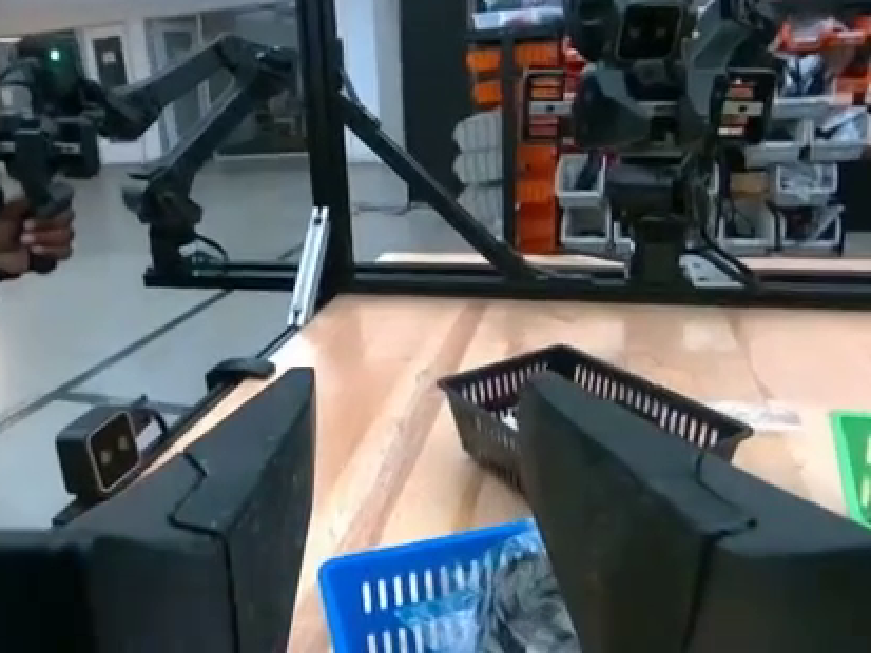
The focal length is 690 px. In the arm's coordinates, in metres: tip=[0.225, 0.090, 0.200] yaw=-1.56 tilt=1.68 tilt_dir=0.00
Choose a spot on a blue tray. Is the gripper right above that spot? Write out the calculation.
Blue tray: at (378, 580)
Going straight down, the gripper lands: below the picture
Offset right in the picture ≈ -0.012 m
Offset up in the picture ≈ 0.147 m
Picture right, in the arm's axes = (cos(yaw), sin(yaw)) = (cos(-1.56), sin(-1.56)) = (0.011, -1.000)
Picture up, in the arm's axes = (-sin(yaw), cos(yaw)) = (1.000, 0.011)
Move = offset right * picture right + offset up * picture up = -0.012 * (0.011, -1.000) + 0.147 * (1.000, 0.011) = (0.147, 0.014) m
Goal = tip + move = (0.225, 0.090) + (0.147, 0.014) = (0.372, 0.104) m
Distance to move = sqrt(0.147^2 + 0.014^2) = 0.148 m
Lined up (within 0.02 m)? 0.148 >= 0.02, so no
